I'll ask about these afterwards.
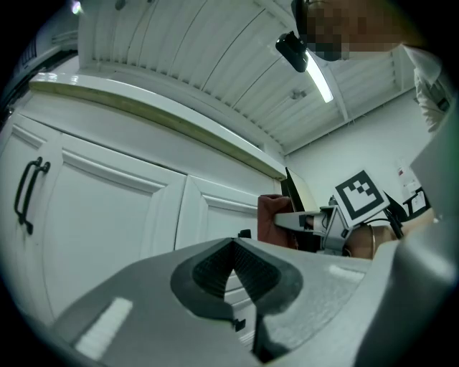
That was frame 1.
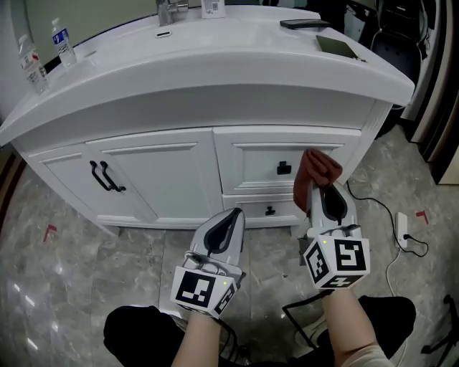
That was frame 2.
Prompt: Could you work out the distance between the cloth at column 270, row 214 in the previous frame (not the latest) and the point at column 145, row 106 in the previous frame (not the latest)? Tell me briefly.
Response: roughly 34.5 cm

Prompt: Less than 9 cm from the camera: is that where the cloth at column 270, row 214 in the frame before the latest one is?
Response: no

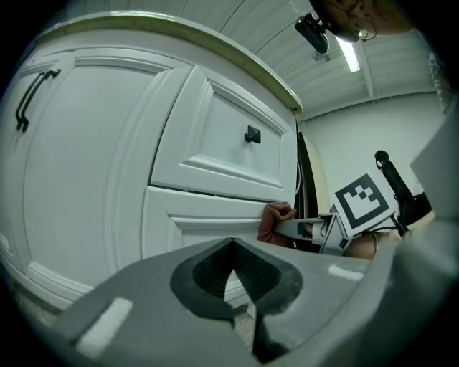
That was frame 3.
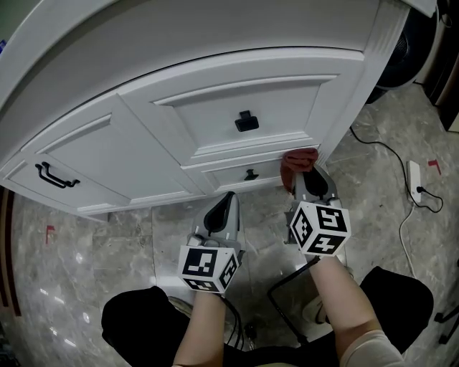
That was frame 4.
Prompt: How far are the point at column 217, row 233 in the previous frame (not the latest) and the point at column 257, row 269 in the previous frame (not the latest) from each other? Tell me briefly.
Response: Around 10.3 cm.

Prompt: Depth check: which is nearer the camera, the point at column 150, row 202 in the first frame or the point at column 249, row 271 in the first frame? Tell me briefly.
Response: the point at column 249, row 271 in the first frame

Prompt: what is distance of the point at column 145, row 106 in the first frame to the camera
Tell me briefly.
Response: 15.8 cm or so.

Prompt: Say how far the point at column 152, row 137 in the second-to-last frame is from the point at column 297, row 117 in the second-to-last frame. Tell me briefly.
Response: Around 352.2 cm, point to point.

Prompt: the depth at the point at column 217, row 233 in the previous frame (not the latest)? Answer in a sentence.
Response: It's roughly 16.2 cm from the lens.

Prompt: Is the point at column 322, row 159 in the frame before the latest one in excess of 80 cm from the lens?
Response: yes

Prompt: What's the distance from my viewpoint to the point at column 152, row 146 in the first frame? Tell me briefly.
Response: Approximately 17.9 cm.

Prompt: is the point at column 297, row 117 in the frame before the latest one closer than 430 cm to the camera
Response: yes

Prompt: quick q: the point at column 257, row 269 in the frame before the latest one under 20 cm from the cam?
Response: yes

